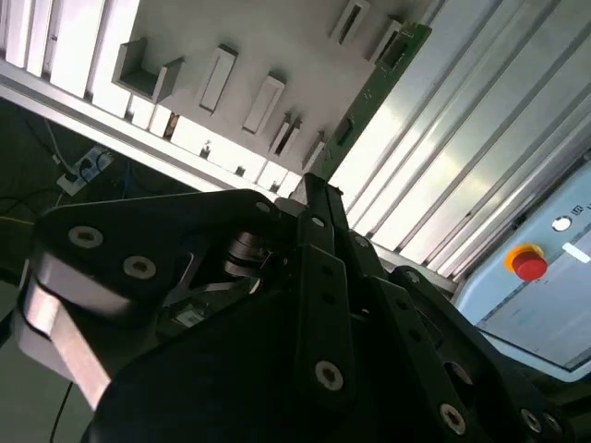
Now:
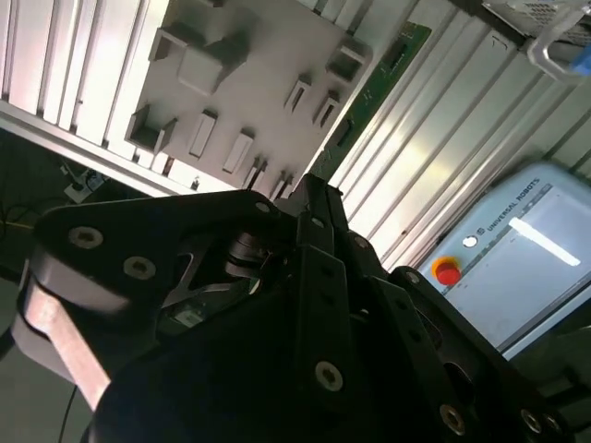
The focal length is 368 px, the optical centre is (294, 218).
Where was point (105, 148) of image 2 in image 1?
[89, 101]
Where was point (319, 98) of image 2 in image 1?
[376, 27]
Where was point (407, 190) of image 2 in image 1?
[479, 158]
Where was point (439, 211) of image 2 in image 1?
[516, 187]
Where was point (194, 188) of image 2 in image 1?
[204, 156]
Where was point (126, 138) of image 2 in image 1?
[115, 80]
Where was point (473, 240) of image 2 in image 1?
[566, 222]
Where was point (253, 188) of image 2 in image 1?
[283, 153]
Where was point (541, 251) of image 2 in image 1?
out of view
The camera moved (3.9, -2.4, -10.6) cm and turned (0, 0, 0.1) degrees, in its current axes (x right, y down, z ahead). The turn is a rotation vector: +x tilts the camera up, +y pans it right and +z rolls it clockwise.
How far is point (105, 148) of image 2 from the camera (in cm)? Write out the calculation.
Match in image 1: (89, 101)
Lens distortion: small
With the camera's turn undone = (89, 101) rotated by (0, 0, -0.1) degrees = (89, 101)
Shift in y = 101 − 148 = -47 px
Pixels from centre = 101 − 218 = -117 px
Depth = (focal length × move down − pixels from centre × move ahead) ÷ shift = (368 × (-2.4) − (-117) × (-10.6)) ÷ (-47) = (-883.2 − 1240.2) ÷ (-47) = -2123.4 ÷ (-47) = 45.2 cm
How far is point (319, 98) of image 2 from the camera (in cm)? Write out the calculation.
Match in image 1: (376, 27)
Lens distortion: small
With the camera's turn undone = (376, 27) rotated by (0, 0, -0.1) degrees = (376, 27)
Shift in y = 27 − 98 = -71 px
Pixels from centre = 27 − 218 = -191 px
Depth = (focal length × move down − pixels from centre × move ahead) ÷ shift = (368 × (-2.4) − (-191) × (-10.6)) ÷ (-71) = (-883.2 − 2024.6) ÷ (-71) = -2907.8 ÷ (-71) = 41.0 cm
